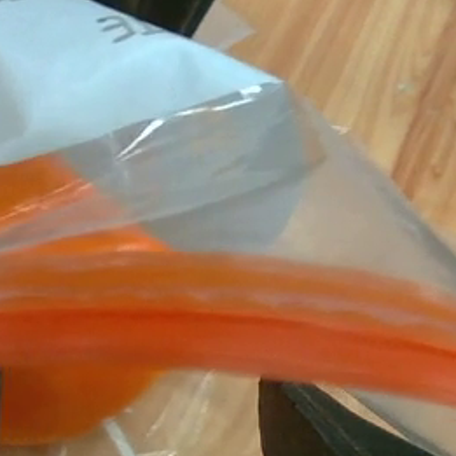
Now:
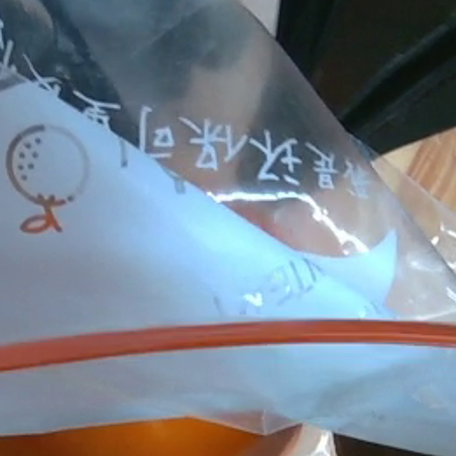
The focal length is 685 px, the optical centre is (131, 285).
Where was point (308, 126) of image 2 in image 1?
moved
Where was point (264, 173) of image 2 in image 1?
moved
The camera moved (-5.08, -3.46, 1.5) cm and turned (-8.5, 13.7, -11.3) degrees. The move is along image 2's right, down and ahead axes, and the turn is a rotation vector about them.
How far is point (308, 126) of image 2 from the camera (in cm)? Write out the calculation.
Same point in image 1: it moved, so can't triangulate
Depth ≈ 9.9 cm
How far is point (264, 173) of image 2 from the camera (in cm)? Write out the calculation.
Same point in image 1: it moved, so can't triangulate
Depth ≈ 9.4 cm
